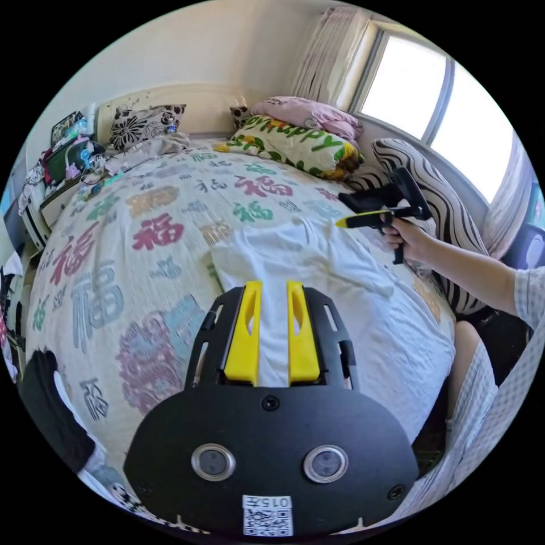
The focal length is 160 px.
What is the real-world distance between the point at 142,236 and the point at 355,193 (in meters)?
0.92

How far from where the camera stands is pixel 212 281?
271 millimetres

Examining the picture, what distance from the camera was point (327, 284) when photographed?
320mm

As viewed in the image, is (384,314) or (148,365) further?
(384,314)

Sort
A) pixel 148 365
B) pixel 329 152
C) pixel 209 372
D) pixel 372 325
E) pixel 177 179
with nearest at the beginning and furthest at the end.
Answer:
pixel 209 372
pixel 148 365
pixel 372 325
pixel 177 179
pixel 329 152

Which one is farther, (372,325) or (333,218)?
(333,218)

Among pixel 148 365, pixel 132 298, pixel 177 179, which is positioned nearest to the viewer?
pixel 148 365

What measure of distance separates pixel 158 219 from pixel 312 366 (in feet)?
1.51

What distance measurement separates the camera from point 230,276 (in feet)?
0.93

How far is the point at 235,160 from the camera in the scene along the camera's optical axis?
2.370 feet

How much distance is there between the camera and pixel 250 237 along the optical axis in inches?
13.83

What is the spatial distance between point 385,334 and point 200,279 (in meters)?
0.39

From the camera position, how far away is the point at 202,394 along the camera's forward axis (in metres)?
0.05

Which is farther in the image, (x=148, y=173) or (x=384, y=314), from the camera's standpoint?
(x=148, y=173)

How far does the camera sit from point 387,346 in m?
0.26

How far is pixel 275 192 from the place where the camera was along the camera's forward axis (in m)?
0.52

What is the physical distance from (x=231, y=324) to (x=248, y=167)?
81.4 centimetres

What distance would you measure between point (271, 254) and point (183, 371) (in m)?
0.27

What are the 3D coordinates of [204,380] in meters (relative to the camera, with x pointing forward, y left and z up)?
(0.056, 0.030, -0.044)

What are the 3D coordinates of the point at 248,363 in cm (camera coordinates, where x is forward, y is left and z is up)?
(6.5, 1.2, -3.8)

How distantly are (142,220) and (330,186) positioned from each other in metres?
0.87

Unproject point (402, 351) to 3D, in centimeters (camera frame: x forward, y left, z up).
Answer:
(26.0, -28.3, -16.2)

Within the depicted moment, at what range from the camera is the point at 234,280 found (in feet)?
0.92
